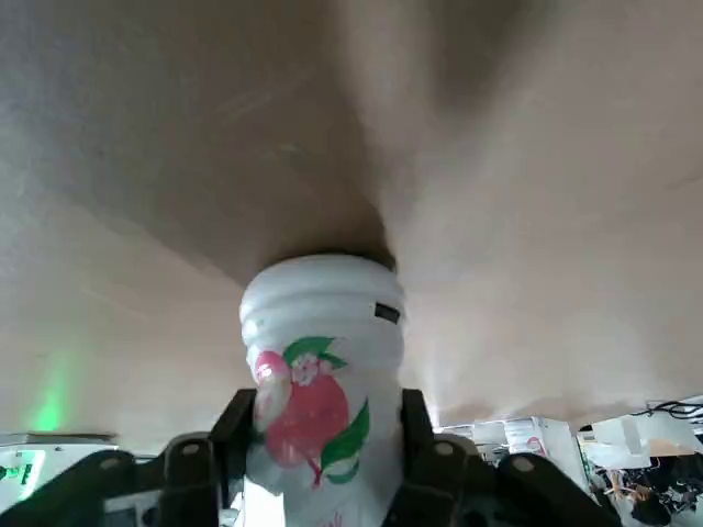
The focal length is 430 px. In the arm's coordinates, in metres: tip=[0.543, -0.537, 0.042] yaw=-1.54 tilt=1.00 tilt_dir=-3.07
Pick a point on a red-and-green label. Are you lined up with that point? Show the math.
Red-and-green label: at (320, 402)
Going straight down, the gripper lands at: (325, 286)
Offset right in the image: about -0.001 m
Offset up in the image: about 0.037 m (as if seen from straight overhead; perspective puts the point's pixel below the landing spot)
Image right, in the arm's axes = (cos(yaw), sin(yaw)) = (cos(-1.54), sin(-1.54)) = (0.031, -1.000)
Image up, in the arm's axes = (-sin(yaw), cos(yaw)) = (1.000, 0.031)
Move = offset right * image right + offset up * image up = -0.001 * (0.031, -1.000) + 0.037 * (1.000, 0.031) = (0.037, 0.002) m
Target = tip + move = (0.543, -0.537) + (0.037, 0.002) = (0.580, -0.535) m
Length of the move = sqrt(0.037^2 + 0.002^2) = 0.037 m
Lined up (within 0.02 m)? 0.037 >= 0.02, so no
